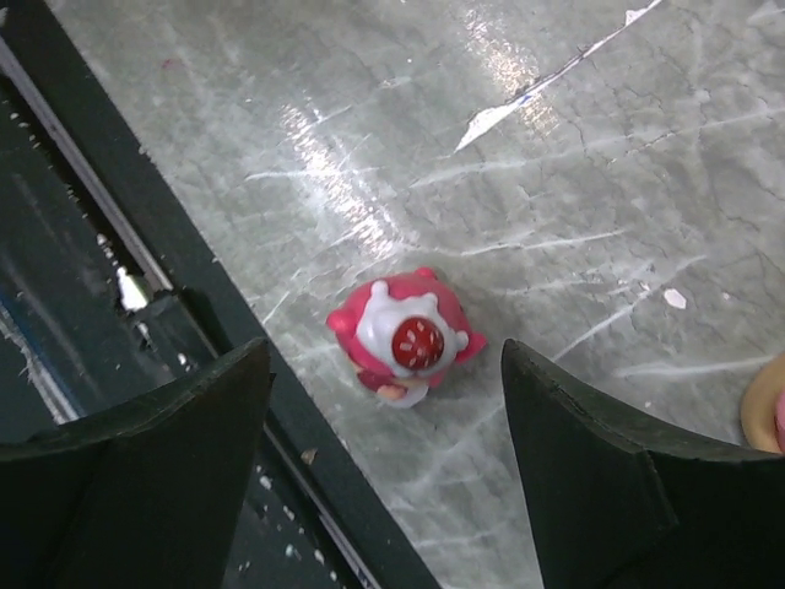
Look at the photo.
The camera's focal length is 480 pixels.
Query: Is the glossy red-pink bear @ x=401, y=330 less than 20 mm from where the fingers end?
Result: no
